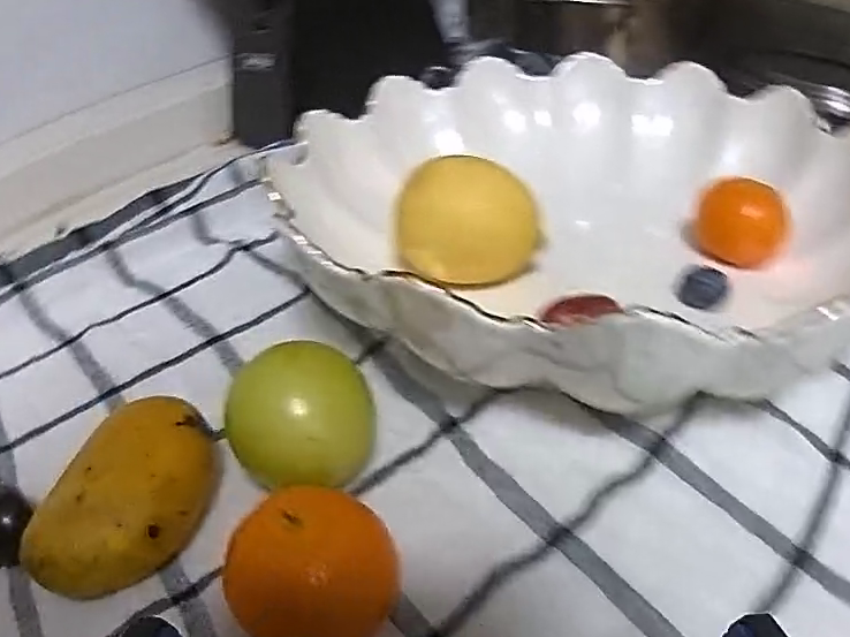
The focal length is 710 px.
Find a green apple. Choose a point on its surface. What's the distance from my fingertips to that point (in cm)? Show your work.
Where the fingertips would meet: at (457, 616), depth ≈ 12.9 cm
Green apple: at (301, 416), depth ≈ 20.7 cm
Forward = object depth − fingertip depth = 20.7 − 12.9 = 7.8 cm
Right of the fingertips ≈ -4.5 cm
Down from the fingertips ≈ -3.8 cm
Straight-line distance = √(forward² + right² + down²) = √(7.8² + (-4.5)² + (-3.8)²) = 9.8 cm
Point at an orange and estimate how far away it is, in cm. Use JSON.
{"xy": [310, 571], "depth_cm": 17.0}
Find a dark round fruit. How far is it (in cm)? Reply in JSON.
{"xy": [1, 525], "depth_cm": 20.5}
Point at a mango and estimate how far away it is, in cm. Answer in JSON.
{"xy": [126, 497], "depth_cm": 19.3}
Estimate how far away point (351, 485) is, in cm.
23.4
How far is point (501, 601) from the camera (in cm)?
19.6
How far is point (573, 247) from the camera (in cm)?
33.1
